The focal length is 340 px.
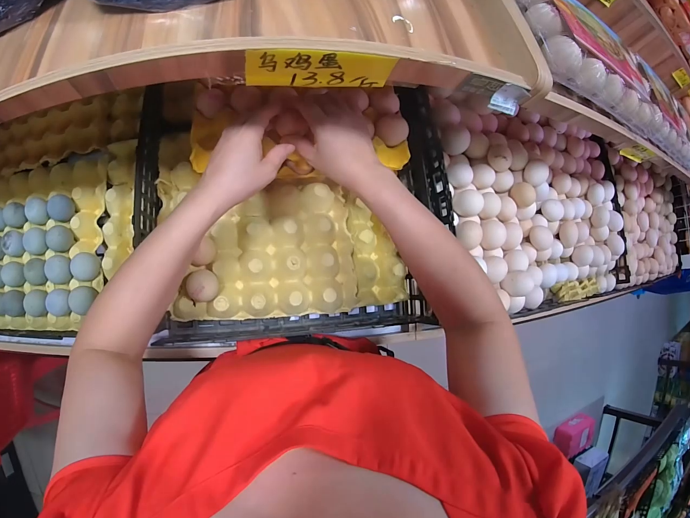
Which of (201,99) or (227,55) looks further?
(201,99)

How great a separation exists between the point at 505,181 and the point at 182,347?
0.588 m

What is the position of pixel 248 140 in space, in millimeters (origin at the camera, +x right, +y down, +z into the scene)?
(-89, -115, 298)

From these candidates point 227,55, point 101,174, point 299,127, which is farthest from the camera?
point 101,174

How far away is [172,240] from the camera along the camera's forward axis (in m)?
0.274

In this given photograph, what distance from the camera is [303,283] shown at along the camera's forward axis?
48.5cm

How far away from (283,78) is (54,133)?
47.2 cm

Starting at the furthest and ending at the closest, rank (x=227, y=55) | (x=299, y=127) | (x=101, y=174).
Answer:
(x=101, y=174), (x=299, y=127), (x=227, y=55)

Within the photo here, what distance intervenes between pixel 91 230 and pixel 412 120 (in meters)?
0.532

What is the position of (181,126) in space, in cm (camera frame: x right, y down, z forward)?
(-25.3, -21.7, 45.8)

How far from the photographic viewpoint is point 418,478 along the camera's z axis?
0.178m

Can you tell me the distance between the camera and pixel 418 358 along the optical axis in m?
0.522

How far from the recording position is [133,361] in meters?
0.264

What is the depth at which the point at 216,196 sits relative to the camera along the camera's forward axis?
293mm

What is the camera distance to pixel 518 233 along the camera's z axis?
19.62 inches

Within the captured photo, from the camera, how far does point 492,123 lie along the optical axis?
1.704 feet

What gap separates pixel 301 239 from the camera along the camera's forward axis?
49.7 centimetres

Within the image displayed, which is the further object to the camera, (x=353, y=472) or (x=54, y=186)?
(x=54, y=186)

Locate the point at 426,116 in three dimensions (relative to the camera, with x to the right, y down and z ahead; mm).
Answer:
(133, -215, 471)

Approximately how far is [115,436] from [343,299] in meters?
0.364

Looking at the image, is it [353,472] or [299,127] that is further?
[299,127]

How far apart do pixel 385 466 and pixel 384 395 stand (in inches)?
2.33

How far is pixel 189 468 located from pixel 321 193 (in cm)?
39.0
